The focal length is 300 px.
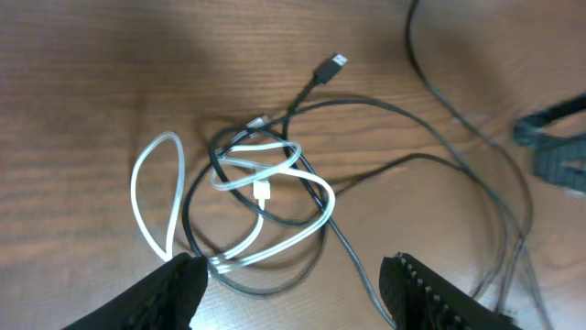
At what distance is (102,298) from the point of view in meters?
0.20

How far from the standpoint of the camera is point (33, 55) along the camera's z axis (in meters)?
0.20

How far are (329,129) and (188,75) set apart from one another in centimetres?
14.2

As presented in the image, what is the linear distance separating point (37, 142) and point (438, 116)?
405 millimetres

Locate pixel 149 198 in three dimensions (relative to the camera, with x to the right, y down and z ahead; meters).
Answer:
(-0.110, 0.025, 0.224)

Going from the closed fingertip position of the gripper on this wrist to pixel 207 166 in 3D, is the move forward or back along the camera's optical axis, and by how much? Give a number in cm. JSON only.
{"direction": "forward", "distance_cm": 15.1}

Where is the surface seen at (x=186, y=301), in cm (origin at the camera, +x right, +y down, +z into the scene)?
(-3.3, 4.1, 8.9)

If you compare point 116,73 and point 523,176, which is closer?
point 116,73

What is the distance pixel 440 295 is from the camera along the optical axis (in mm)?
68

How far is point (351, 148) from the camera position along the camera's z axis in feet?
1.03

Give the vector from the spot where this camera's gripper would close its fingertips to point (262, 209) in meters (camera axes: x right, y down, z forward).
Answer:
(-0.028, 0.005, 0.168)

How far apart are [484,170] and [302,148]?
28.8 centimetres

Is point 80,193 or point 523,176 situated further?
point 523,176

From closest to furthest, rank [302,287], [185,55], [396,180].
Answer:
1. [185,55]
2. [302,287]
3. [396,180]

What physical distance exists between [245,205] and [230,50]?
139mm

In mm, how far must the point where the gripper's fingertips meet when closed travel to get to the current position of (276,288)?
181

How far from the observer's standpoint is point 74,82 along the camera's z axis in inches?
8.31

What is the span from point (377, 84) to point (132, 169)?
0.871 ft

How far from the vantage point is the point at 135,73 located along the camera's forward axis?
230mm

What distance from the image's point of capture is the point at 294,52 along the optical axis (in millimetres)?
297

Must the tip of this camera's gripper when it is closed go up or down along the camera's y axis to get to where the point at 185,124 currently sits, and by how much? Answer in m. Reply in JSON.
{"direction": "up", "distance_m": 0.067}

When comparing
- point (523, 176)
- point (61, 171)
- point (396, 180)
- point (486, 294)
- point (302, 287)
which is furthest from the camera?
point (523, 176)

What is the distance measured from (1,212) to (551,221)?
0.67m

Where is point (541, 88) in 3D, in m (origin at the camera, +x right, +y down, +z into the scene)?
(0.428, -0.134, 0.511)

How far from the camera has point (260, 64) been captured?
0.914 ft

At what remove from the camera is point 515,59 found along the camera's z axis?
19.13 inches

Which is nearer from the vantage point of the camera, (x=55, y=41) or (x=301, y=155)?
(x=55, y=41)
